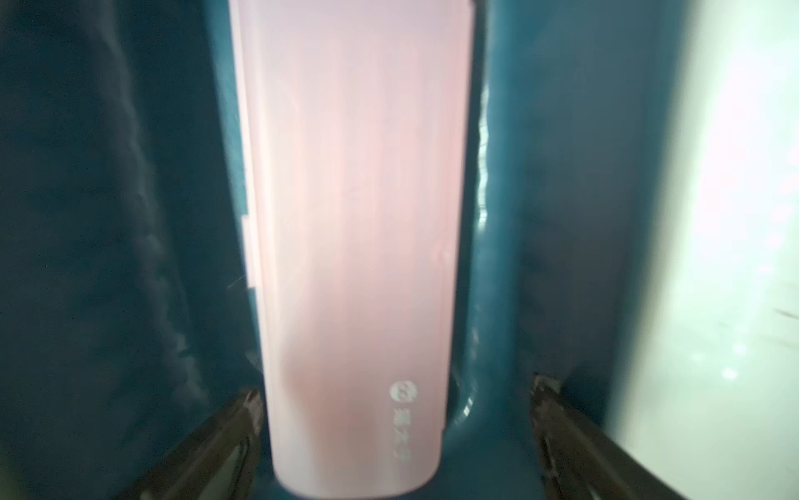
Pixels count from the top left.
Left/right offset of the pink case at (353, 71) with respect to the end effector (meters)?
0.015 metres left.
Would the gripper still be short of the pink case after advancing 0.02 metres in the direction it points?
Yes.
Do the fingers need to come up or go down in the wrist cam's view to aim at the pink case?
Up.
